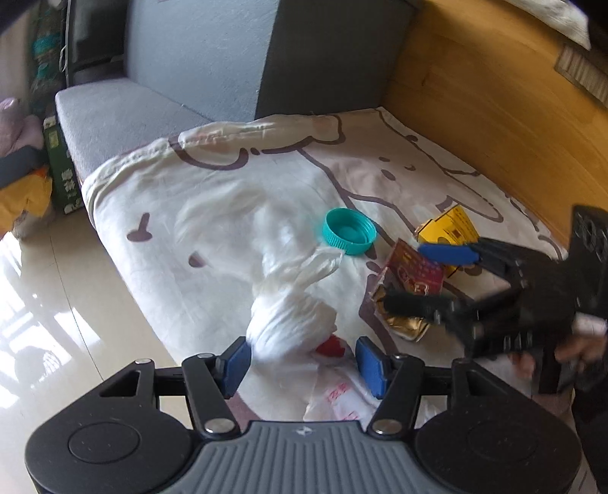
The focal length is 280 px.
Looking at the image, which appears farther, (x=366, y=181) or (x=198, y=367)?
(x=366, y=181)

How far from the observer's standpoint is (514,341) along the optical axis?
0.126 metres

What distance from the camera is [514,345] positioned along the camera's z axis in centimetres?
12.7

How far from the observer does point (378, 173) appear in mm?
364

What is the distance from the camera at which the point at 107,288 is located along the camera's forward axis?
0.740 metres

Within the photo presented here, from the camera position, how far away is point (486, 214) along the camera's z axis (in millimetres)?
400

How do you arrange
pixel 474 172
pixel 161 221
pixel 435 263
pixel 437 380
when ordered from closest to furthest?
pixel 437 380 < pixel 161 221 < pixel 435 263 < pixel 474 172

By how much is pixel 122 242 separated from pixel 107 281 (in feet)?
2.431

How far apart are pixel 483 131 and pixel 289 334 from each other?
577 mm

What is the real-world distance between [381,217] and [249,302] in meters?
0.183

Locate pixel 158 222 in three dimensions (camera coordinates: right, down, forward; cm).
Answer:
(-12.2, -4.6, 21.3)

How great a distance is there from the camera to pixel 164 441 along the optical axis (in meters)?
0.051

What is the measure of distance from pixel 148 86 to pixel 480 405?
0.793m

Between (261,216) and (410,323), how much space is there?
15.6cm

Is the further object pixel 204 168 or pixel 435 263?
pixel 204 168

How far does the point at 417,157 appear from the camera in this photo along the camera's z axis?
47.0cm

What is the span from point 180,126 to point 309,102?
0.206 meters

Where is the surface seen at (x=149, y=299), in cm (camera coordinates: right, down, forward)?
(-10.9, 1.5, 17.9)

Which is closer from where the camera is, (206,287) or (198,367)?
(198,367)

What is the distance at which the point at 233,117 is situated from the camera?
37.0 centimetres

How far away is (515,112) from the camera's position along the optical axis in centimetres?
36.4

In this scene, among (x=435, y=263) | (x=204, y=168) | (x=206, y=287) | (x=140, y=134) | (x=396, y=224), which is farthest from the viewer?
(x=140, y=134)

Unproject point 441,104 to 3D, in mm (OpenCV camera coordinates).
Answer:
(288, -361, 461)
